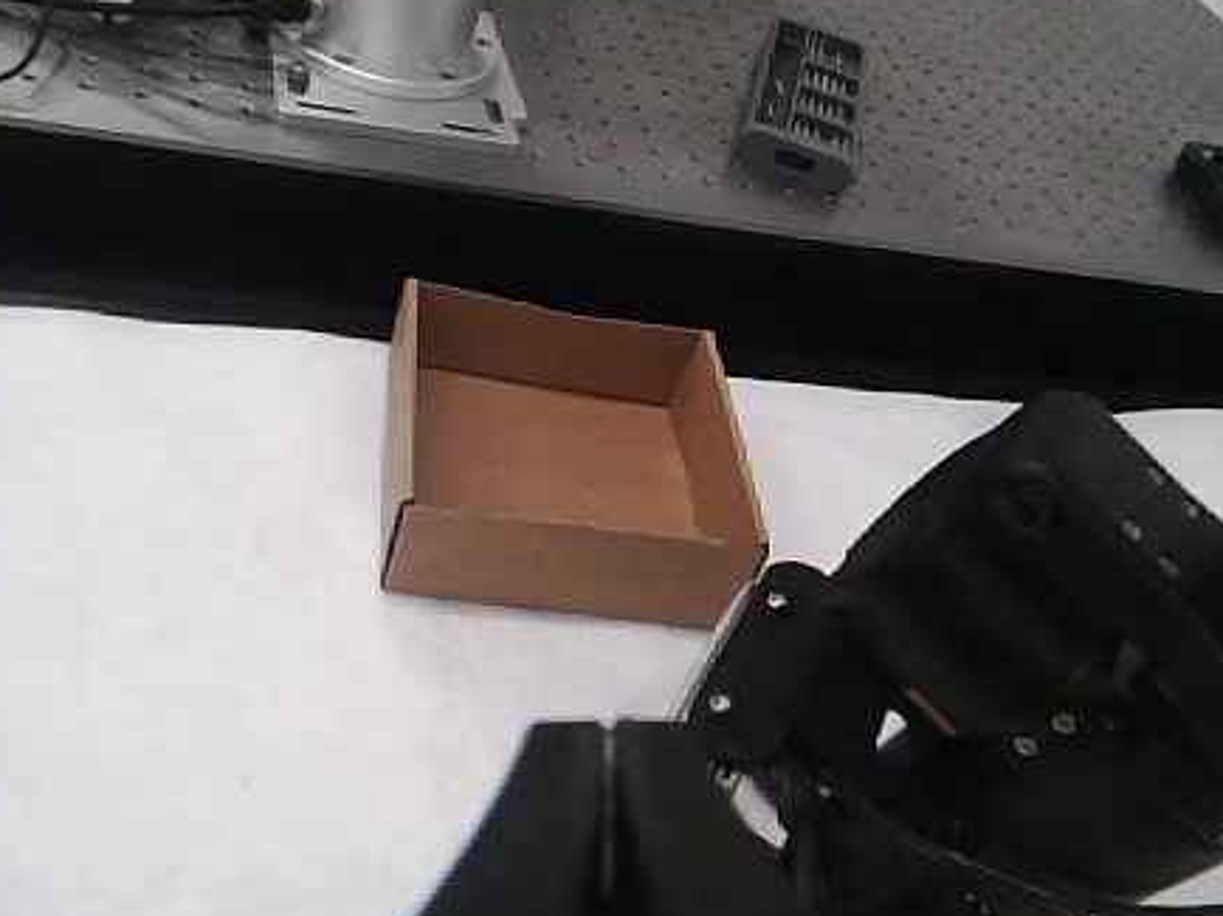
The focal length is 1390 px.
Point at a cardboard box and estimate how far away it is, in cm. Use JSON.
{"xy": [567, 474], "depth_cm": 64.1}
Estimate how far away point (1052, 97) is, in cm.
102.1
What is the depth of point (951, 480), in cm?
33.6
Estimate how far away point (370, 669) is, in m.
0.53
